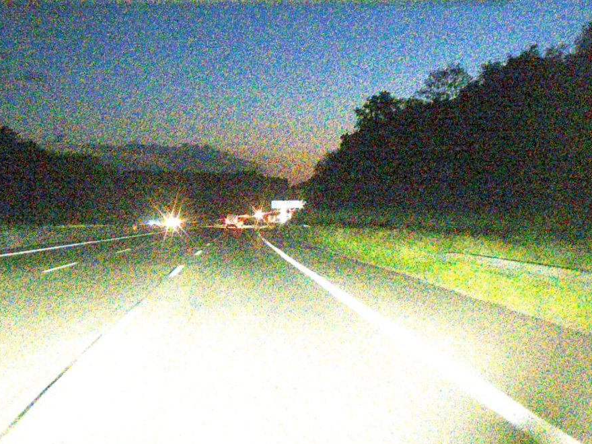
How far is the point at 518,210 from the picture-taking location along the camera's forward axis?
3710 centimetres

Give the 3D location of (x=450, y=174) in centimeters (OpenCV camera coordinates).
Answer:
(707, -207, 5017)

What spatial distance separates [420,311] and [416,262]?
518 inches

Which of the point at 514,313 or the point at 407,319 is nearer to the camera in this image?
the point at 407,319

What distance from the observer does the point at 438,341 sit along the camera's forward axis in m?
14.2

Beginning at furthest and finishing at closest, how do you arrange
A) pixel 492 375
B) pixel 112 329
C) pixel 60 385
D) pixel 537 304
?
pixel 537 304
pixel 112 329
pixel 492 375
pixel 60 385

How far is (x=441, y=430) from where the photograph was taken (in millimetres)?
8057

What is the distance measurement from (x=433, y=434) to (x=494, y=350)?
18.1 feet

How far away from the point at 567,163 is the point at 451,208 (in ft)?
53.0

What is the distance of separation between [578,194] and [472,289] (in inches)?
341

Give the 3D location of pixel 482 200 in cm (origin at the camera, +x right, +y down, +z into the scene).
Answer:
(759, -84, 4473)

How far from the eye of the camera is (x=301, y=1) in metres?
20.9

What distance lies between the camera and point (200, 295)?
72.1 ft

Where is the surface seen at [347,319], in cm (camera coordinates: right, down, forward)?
(81, 146, 1710)

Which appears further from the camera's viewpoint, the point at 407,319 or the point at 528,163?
the point at 528,163

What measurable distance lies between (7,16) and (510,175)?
21.3 meters

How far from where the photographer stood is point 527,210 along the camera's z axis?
36448 millimetres

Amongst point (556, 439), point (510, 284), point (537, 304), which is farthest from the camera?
point (510, 284)

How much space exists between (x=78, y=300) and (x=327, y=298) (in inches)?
198

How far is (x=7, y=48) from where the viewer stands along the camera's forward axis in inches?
817

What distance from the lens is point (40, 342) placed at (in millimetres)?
13042

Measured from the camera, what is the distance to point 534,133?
36455 mm
